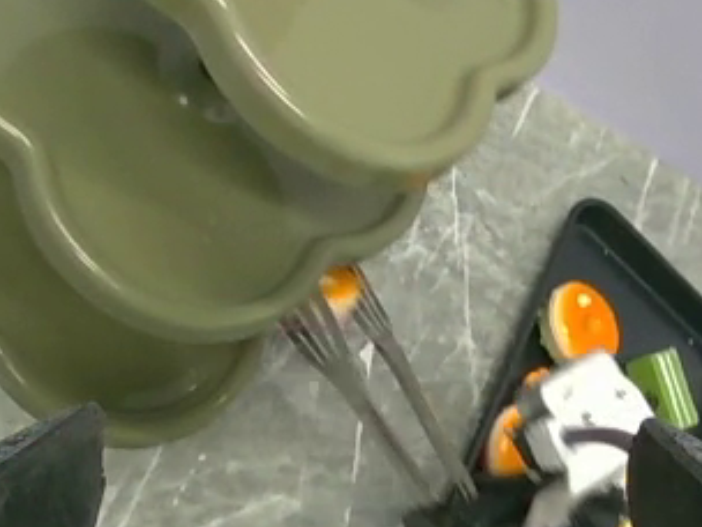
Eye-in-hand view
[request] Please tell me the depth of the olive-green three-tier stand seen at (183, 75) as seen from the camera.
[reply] The olive-green three-tier stand seen at (183, 75) appears at a camera distance of 41.4 centimeters.
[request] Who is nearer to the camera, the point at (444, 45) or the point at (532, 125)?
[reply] Of the two, the point at (444, 45) and the point at (532, 125), the one nearest the camera is the point at (444, 45).
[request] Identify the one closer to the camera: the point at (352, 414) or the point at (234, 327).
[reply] Of the point at (234, 327) and the point at (352, 414), the one nearer the lens is the point at (234, 327).
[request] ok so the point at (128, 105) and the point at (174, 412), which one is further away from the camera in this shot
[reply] Depth comparison of the point at (128, 105) and the point at (174, 412): the farther is the point at (174, 412).
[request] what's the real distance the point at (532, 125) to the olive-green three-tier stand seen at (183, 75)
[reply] The 3D distance between the point at (532, 125) and the olive-green three-tier stand seen at (183, 75) comes to 41.3 centimeters.
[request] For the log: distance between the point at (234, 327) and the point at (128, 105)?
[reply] The straight-line distance between the point at (234, 327) and the point at (128, 105) is 10.8 centimeters.
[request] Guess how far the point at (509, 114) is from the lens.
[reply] The depth of the point at (509, 114) is 74.8 centimeters.
